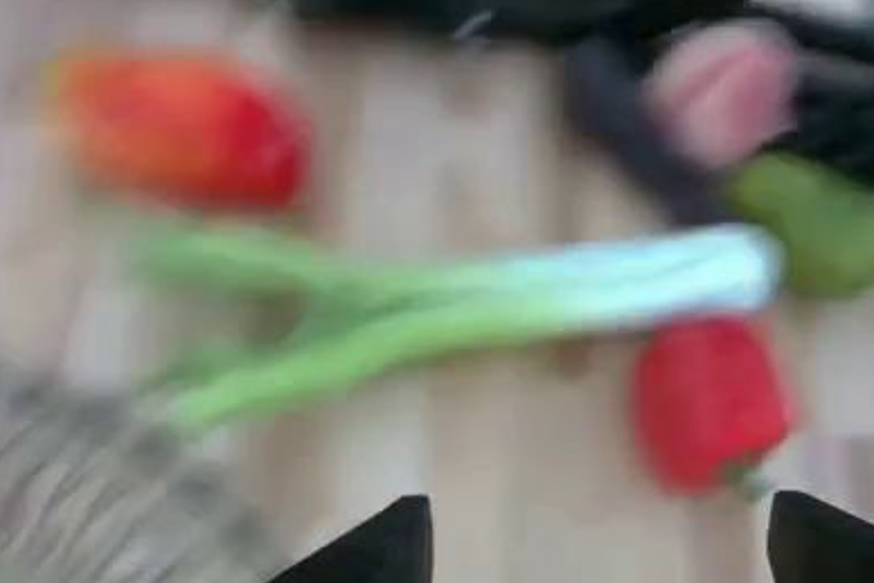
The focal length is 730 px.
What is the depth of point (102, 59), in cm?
31.2
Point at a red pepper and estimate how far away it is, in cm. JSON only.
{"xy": [710, 404], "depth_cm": 32.7}
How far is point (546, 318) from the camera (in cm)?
34.8
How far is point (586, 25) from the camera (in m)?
0.436
